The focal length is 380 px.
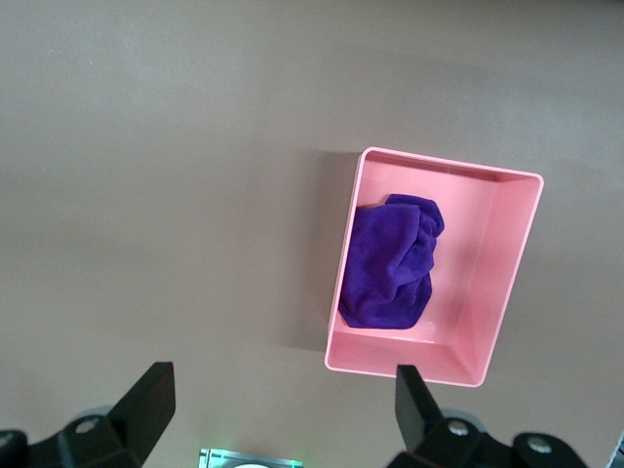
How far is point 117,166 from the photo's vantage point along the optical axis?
56.8 cm

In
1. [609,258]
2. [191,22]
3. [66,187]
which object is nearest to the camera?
[191,22]

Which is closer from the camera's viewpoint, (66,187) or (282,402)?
(66,187)

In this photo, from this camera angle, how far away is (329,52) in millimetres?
535

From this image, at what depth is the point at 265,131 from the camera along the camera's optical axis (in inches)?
22.02

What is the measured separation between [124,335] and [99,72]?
419 millimetres

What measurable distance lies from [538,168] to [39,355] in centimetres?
88.4

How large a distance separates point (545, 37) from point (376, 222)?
35.6 centimetres

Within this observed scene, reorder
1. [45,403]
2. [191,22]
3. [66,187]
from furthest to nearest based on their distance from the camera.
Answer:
[45,403] > [66,187] > [191,22]

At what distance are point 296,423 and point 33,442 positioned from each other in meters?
0.49

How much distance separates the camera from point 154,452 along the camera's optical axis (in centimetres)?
70.4

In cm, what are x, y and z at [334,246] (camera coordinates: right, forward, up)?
(3.3, 60.8, -1.7)

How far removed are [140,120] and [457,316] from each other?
597 millimetres

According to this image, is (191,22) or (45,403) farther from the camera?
(45,403)

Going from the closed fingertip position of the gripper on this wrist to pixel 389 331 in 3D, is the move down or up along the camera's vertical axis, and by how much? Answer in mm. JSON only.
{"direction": "down", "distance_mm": 107}

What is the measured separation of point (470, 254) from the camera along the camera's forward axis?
618 mm

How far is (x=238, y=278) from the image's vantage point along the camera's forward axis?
2.023 ft

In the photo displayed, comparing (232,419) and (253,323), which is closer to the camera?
(253,323)

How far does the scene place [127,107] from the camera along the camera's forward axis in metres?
0.55

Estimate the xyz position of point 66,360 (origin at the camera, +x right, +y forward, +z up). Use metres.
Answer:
(-0.432, 0.651, -0.218)

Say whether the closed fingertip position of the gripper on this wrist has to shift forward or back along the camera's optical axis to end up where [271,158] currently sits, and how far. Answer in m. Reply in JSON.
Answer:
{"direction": "forward", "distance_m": 0.405}

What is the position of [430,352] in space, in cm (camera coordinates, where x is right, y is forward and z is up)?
(19.6, 63.6, -19.8)

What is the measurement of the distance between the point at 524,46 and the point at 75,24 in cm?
63.5

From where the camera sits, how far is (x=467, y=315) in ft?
2.07

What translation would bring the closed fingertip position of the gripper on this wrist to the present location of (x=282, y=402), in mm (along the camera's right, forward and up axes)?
(-47, 515, -241)

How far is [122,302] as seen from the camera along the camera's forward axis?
0.62 meters

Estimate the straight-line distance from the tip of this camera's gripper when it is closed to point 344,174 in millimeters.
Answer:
446
